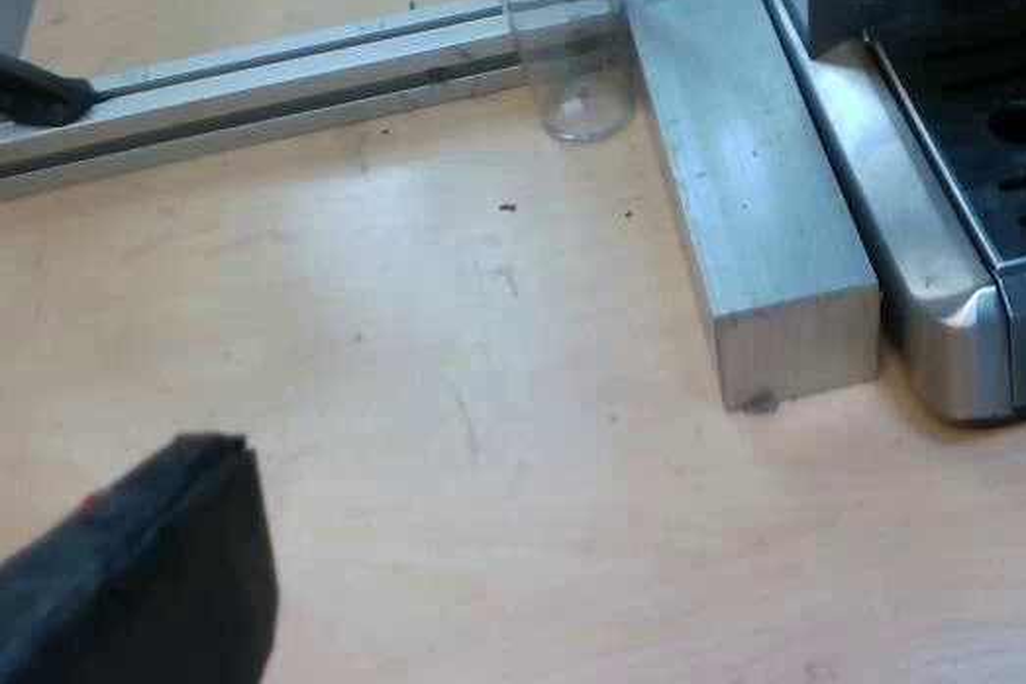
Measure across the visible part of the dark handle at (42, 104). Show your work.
Actual span ≈ 2.2 cm
Endpoints: (36, 124), (52, 74)
Apparent span = √((52 − 36)² + (124 − 74)²) = 52 px
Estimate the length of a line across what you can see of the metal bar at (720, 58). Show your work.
Actual span ≈ 5.1 cm
Endpoints: (643, 79), (780, 43)
Apparent span = √((780 − 643)² + (79 − 43)²) = 142 px
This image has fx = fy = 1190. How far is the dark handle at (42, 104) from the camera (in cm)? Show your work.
Distance from the camera = focal length × actual span ÷ apparent span = 1190 × 2.2 ÷ 52 = 50.3 cm
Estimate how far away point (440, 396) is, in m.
0.407
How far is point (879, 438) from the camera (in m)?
0.376
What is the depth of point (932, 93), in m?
0.395
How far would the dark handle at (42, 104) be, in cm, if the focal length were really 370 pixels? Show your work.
Distance from the camera = focal length × actual span ÷ apparent span = 370 × 2.2 ÷ 52 = 15.7 cm
